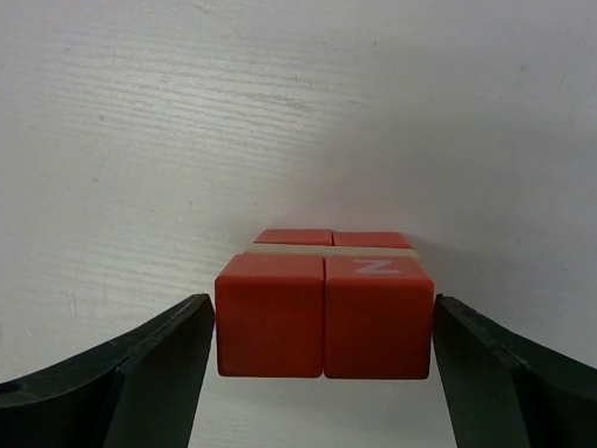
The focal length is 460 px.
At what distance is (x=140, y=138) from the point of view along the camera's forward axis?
0.630ft

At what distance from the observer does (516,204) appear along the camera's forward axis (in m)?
0.19

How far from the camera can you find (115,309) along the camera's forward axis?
0.20m

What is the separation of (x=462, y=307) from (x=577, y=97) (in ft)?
0.37

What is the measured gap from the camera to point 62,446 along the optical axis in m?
0.07

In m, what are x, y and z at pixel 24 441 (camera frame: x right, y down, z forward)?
(-0.035, 0.028, 0.059)

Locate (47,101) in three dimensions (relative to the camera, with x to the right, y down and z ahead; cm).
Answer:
(-10.1, -4.9, 19.2)

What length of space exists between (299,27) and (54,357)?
178 mm

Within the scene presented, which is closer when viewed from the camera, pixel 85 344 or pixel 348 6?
pixel 348 6

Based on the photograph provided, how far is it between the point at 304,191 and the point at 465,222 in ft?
0.22

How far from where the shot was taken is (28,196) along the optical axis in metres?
0.20

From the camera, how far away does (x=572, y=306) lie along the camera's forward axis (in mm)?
192

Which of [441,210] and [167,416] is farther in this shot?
[441,210]

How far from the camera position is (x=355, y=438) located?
209mm

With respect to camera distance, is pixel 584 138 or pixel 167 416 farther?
pixel 584 138

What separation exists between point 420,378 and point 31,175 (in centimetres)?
17.4

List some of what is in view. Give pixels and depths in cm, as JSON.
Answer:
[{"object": "wood block tower", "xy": [324, 314], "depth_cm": 12.4}]

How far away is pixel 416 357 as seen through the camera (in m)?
0.12
